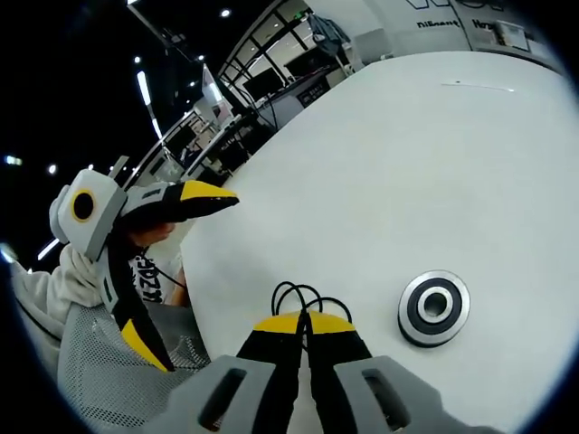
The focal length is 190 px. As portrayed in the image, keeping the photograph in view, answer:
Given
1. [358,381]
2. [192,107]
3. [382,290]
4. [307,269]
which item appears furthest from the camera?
[192,107]

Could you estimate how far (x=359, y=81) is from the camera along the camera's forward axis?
0.501m

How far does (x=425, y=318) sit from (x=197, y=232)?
44.3 cm

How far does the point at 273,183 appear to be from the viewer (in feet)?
1.022

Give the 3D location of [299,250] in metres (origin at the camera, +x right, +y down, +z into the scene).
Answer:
(0.001, 0.027, 0.181)

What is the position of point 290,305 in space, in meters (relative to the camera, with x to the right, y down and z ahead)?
(-0.007, 0.068, 0.147)

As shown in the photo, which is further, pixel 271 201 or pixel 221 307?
pixel 271 201

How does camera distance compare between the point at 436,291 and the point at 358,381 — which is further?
the point at 436,291

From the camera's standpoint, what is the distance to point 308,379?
9.8 cm

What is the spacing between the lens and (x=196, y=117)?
3757 millimetres

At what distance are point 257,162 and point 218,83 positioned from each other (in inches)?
14.97

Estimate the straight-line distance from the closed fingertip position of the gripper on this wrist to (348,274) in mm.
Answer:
42

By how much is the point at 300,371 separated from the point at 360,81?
729 mm

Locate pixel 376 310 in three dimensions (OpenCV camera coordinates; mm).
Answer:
(50, 56, 107)

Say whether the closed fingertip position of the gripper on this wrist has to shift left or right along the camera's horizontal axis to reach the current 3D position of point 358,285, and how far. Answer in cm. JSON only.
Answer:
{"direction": "right", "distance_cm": 3.8}

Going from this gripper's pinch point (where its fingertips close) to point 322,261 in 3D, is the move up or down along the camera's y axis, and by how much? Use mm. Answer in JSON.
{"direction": "up", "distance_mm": 29}

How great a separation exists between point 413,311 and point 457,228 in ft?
0.237

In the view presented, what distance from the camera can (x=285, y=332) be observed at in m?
0.077

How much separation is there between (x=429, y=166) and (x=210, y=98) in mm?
836

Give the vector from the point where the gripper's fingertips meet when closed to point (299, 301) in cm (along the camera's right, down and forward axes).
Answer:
(-0.3, 0.1, 1.9)

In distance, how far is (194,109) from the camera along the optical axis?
12.268 feet

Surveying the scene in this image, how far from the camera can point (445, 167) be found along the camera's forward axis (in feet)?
0.445

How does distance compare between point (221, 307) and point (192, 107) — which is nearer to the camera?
point (221, 307)

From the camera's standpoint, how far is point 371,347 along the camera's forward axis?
0.304ft

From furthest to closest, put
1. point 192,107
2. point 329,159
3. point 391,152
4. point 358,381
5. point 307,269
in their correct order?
point 192,107, point 329,159, point 391,152, point 307,269, point 358,381

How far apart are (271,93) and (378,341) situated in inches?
109.84

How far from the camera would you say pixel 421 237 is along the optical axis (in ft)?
0.387
